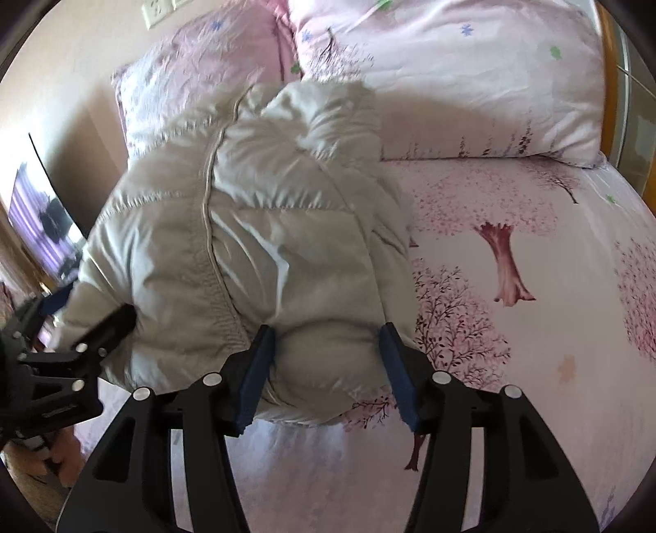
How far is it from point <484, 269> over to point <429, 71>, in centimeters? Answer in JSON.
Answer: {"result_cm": 24.7}
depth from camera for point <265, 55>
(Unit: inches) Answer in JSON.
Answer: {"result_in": 11.7}
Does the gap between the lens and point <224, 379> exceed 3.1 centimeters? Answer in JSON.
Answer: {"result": true}
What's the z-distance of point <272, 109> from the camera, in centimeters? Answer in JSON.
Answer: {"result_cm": 16.4}
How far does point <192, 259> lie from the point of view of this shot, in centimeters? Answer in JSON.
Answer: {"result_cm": 11.9}
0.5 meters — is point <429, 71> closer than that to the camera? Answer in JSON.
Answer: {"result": true}
